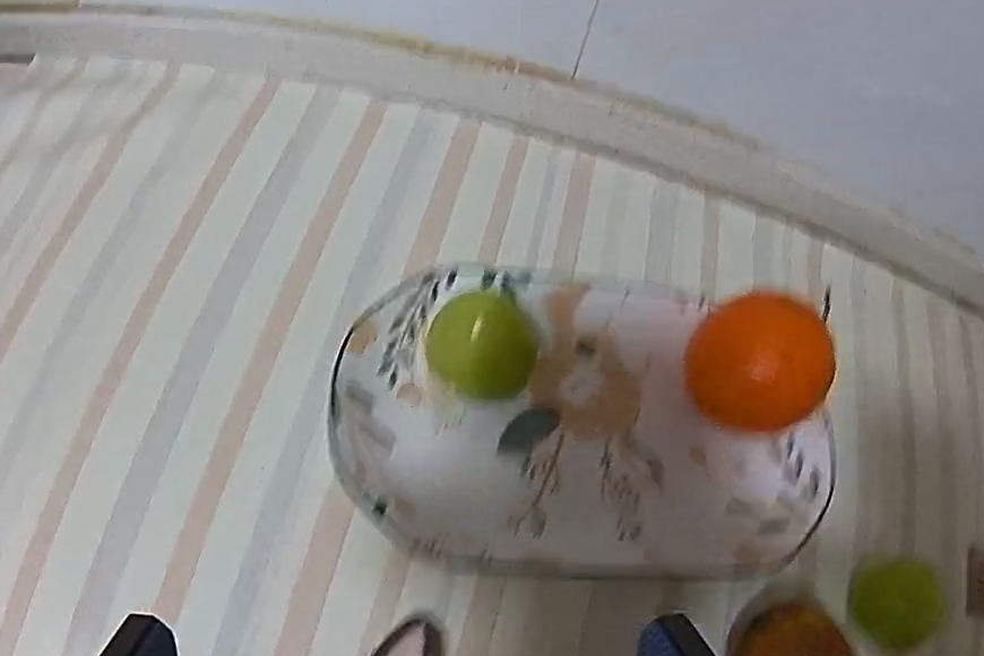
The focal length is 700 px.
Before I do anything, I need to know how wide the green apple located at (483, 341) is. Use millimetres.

52 millimetres

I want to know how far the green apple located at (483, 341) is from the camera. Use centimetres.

31.1 centimetres

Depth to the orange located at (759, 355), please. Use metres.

0.299 metres

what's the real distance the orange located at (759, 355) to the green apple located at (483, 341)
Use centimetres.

13.4 centimetres

